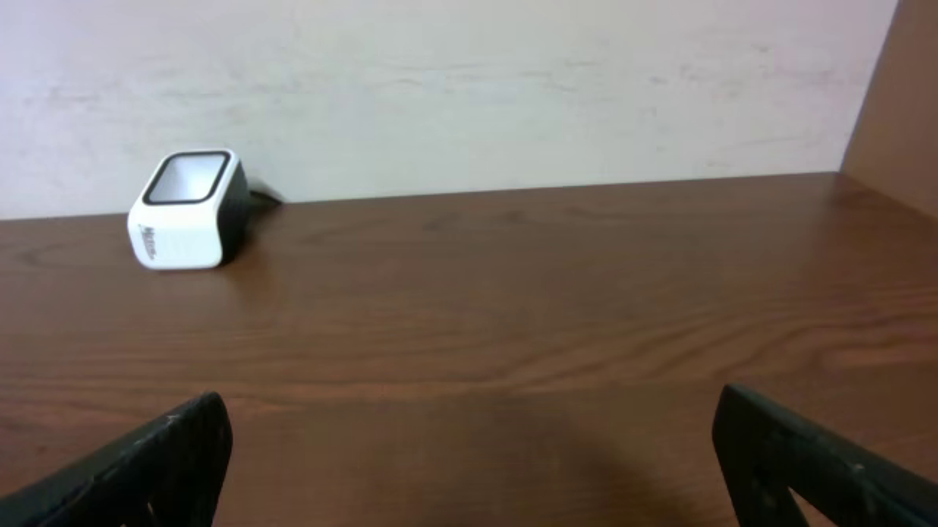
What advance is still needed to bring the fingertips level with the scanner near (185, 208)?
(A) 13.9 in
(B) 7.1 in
(A) 13.9 in
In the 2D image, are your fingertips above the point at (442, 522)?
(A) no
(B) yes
(B) yes
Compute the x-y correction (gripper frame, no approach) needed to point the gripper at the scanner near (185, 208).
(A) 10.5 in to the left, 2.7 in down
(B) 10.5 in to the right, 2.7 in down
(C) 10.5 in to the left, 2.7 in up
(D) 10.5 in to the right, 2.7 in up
(A) 10.5 in to the left, 2.7 in down
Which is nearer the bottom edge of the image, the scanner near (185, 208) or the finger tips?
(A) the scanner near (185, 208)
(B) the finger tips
(B) the finger tips
